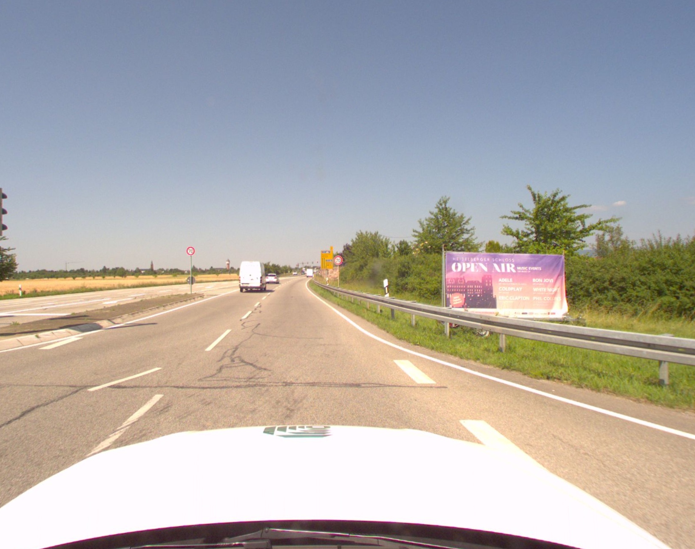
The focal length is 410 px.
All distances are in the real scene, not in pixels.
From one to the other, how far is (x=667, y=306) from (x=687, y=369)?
11417mm

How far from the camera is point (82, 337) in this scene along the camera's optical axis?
9258 mm

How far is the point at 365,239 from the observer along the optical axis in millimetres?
47921

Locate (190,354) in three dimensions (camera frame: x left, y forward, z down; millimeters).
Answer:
(3007, 7520, 1510)

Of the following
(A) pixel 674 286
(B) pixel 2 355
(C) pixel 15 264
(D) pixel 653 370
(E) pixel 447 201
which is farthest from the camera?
(C) pixel 15 264

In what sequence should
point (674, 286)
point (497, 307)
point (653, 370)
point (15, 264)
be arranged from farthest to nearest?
1. point (15, 264)
2. point (674, 286)
3. point (497, 307)
4. point (653, 370)

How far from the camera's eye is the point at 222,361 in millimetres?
7087

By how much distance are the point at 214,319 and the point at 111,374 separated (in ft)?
25.2

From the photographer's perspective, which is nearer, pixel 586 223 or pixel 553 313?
pixel 553 313

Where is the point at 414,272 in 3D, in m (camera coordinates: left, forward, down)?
(-4.27, 28.60, -0.13)

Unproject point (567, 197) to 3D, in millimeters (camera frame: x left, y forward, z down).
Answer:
(-10387, 21571, -3691)

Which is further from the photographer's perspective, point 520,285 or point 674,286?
point 674,286

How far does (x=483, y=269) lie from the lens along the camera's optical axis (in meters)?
11.9

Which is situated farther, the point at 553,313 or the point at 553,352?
the point at 553,313

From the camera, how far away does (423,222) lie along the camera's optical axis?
1249 inches

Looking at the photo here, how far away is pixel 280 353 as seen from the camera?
7.79 m

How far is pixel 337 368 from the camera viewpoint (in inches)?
266

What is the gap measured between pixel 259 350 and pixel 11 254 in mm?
42346

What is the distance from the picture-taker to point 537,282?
1205cm

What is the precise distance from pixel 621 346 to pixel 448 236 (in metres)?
24.7

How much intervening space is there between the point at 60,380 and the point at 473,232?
2646cm

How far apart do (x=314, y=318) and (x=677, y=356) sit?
10.2m

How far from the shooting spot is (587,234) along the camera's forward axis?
21.4 m
